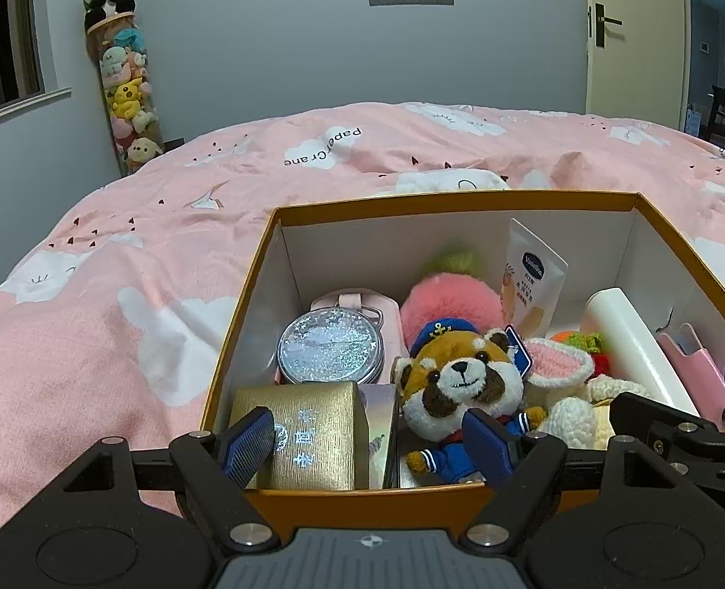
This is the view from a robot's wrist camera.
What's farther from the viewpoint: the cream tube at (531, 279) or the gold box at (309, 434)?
the cream tube
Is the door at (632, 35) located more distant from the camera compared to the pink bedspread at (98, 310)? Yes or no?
yes
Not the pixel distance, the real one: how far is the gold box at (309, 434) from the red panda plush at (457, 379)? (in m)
~0.087 meters
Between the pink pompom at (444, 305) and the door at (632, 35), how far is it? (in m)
~2.413 meters
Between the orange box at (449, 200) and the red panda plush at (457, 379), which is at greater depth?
the orange box
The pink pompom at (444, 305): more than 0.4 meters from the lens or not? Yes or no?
no
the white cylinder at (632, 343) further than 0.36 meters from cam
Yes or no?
no
